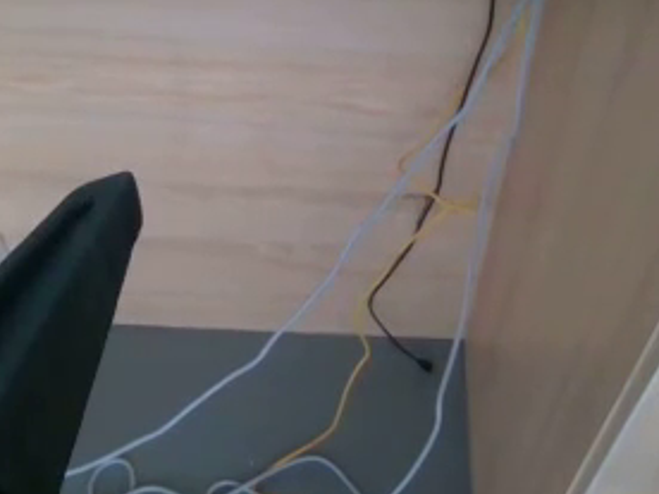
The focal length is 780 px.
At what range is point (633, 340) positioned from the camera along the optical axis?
51.3 cm

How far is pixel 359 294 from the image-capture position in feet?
4.10

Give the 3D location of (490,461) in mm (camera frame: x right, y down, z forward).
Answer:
(212, 278, 1032)

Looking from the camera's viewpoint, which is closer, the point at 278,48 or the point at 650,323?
the point at 650,323

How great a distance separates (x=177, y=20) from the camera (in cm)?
92.2

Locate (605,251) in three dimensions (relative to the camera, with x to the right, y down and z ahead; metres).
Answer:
(0.208, 0.004, 0.587)

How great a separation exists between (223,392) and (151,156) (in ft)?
1.30

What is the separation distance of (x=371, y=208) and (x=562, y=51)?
1.395 feet

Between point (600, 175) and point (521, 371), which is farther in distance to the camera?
point (521, 371)

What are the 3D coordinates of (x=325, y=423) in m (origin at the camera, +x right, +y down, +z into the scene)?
(-0.001, 0.266, 1.221)

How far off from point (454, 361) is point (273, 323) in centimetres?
30.1

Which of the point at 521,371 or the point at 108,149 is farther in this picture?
the point at 108,149

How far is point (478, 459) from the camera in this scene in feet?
3.67

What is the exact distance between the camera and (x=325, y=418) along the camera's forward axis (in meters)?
1.23

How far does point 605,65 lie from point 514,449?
0.45 m

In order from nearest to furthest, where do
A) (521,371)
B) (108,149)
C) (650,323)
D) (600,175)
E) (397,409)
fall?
(650,323) < (600,175) < (521,371) < (108,149) < (397,409)

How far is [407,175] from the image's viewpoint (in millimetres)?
1056

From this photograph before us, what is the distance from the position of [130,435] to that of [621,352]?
0.87m

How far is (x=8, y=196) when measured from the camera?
1160 mm

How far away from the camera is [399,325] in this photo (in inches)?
50.99

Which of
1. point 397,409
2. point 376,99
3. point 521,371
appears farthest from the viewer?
point 397,409

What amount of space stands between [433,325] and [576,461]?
657 millimetres

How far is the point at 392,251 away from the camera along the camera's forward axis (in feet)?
3.84
